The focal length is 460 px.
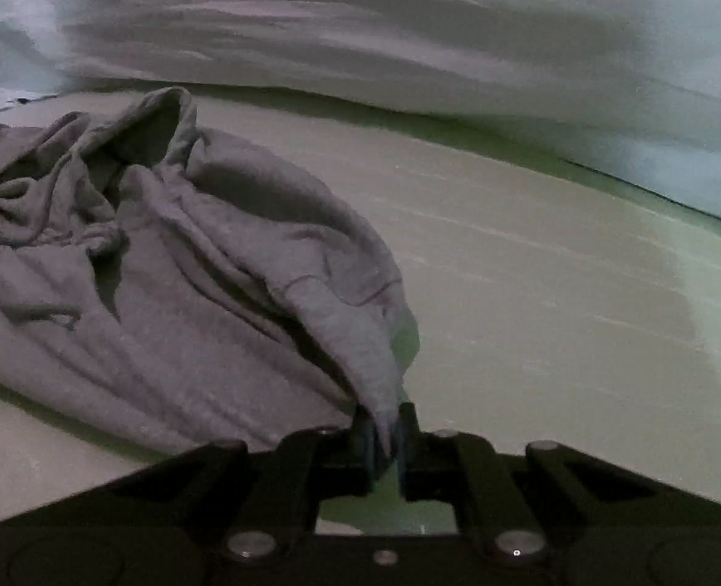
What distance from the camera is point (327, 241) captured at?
0.167 meters

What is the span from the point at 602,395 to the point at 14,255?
0.272 m

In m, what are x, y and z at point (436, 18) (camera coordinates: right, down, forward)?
(0.050, -0.192, 0.275)

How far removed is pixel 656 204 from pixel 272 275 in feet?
0.845

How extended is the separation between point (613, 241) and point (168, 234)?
22.6 centimetres

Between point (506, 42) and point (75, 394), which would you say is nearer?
point (75, 394)

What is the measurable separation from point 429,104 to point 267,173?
0.190 m

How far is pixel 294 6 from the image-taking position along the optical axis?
0.989ft

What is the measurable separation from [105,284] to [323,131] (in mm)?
195

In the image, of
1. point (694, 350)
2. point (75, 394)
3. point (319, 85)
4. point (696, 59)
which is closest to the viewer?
point (75, 394)

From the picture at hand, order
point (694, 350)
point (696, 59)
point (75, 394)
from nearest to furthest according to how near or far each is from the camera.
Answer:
point (75, 394), point (694, 350), point (696, 59)

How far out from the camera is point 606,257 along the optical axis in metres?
0.215

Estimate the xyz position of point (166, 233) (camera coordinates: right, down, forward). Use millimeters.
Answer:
(-82, -25, 179)

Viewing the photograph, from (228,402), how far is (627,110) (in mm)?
303

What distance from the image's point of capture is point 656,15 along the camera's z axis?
8.22 inches

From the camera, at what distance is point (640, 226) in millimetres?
237

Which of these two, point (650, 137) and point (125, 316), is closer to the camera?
point (125, 316)

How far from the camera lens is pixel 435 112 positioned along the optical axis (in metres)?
0.317

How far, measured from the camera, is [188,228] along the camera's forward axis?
0.565 ft

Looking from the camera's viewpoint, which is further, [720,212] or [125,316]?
[720,212]

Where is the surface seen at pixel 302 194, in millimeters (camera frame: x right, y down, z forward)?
(-22, -37, 169)

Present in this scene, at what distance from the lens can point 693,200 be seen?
0.828 feet

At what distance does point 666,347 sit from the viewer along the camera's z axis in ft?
0.570
